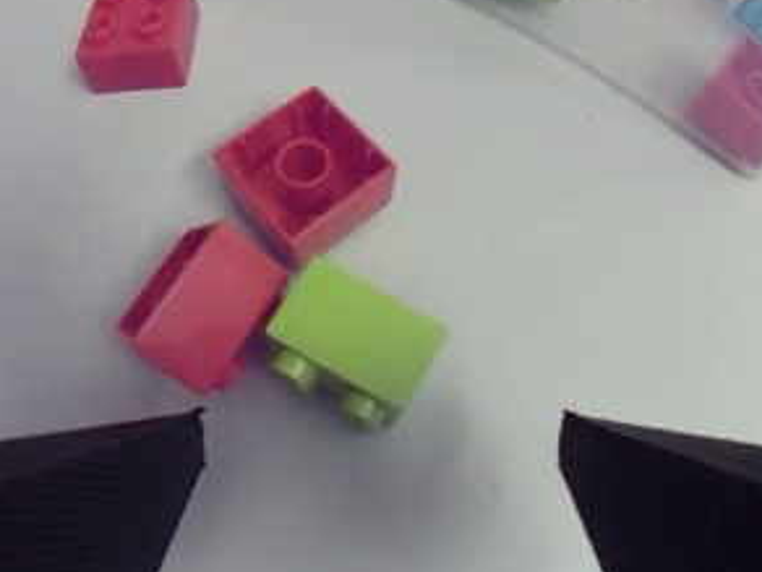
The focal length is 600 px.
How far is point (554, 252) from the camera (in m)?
0.16
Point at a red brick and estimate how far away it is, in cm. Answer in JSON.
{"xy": [304, 168], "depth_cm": 14.2}
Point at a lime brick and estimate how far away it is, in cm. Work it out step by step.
Location: (356, 338)
Opposite edges: (281, 307), (419, 385)
Apparent size = sqrt((419 - 281)**2 + (385 - 307)**2) = 159 px
Real size ~ 3.1 cm
Distance = focal length * real size / apparent size = 600 * 3.1 / 159 = 11.7 cm
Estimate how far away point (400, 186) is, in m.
0.16
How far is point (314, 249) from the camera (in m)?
0.14
